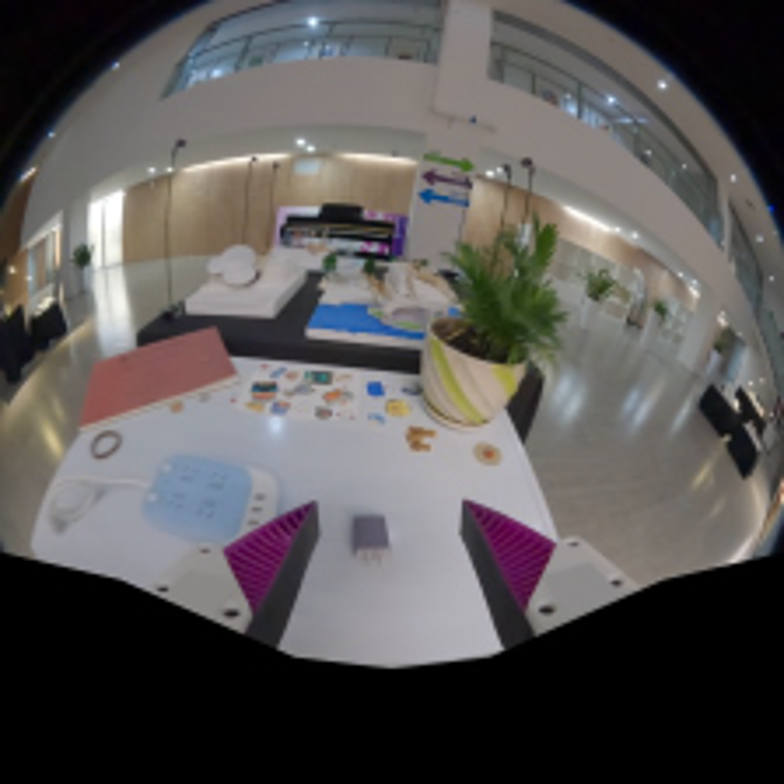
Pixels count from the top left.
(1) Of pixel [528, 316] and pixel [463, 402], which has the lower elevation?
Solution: pixel [463, 402]
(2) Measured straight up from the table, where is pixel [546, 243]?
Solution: about 0.336 m
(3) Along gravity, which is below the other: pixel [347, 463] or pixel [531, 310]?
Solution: pixel [347, 463]
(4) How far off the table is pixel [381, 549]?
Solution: about 0.018 m
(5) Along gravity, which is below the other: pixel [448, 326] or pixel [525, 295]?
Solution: pixel [448, 326]
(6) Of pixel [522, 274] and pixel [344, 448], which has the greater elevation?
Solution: pixel [522, 274]
